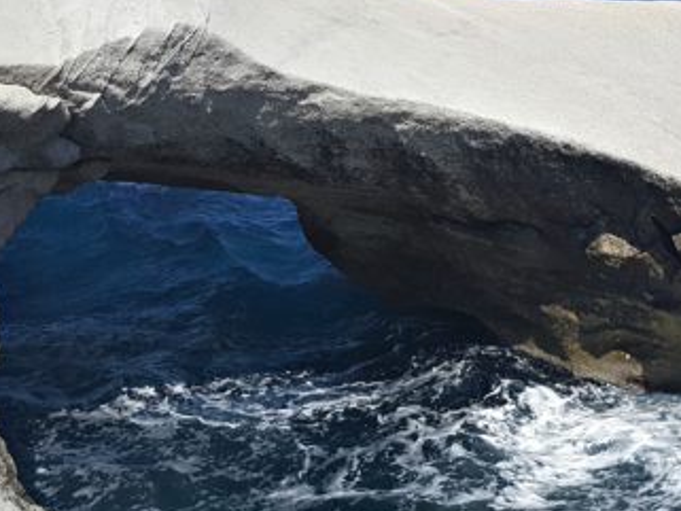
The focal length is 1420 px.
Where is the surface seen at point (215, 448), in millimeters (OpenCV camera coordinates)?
(-772, 1212, 9331)

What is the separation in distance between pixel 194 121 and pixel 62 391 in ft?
7.78

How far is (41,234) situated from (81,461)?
4.58 meters

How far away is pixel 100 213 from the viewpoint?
45.7 ft

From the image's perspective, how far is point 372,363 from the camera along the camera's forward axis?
1066 cm

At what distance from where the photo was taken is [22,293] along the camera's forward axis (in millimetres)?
12108

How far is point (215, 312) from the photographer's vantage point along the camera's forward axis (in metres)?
11.7

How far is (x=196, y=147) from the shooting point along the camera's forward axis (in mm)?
9165

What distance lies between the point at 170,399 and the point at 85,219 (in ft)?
13.5

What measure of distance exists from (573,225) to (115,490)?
3.25 metres

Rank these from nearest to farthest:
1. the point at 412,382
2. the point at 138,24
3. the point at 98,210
the point at 138,24 → the point at 412,382 → the point at 98,210

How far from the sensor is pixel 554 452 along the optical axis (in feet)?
29.9

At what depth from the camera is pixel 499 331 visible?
423 inches

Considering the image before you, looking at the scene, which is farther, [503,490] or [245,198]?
[245,198]

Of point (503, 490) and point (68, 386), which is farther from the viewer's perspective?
point (68, 386)

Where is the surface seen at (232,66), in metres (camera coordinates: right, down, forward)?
(-0.64, -1.14, 8.65)

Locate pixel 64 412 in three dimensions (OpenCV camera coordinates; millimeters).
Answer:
(-1798, 1024, 9877)

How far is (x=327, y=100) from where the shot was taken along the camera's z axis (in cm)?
873

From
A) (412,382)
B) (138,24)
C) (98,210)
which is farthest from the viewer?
(98,210)

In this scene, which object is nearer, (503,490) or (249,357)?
(503,490)

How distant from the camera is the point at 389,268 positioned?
36.8ft

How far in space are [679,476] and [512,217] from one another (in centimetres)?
199

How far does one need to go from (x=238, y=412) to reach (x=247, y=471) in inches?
36.0
